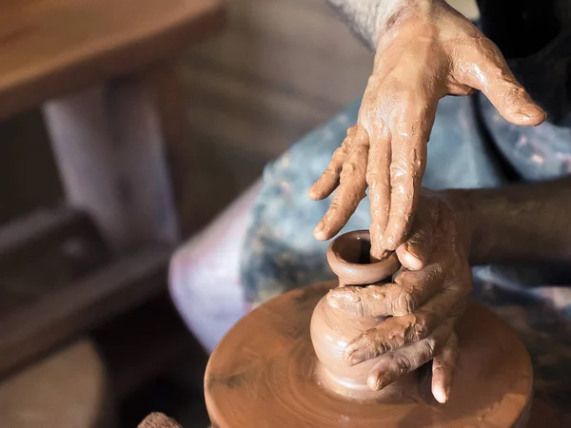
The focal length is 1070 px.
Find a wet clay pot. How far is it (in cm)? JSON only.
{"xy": [346, 323], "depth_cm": 67.2}
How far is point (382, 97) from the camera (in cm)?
68.8
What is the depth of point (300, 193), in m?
0.938
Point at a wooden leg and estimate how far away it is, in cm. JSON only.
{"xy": [123, 155], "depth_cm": 123.1}
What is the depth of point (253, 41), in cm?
165.4
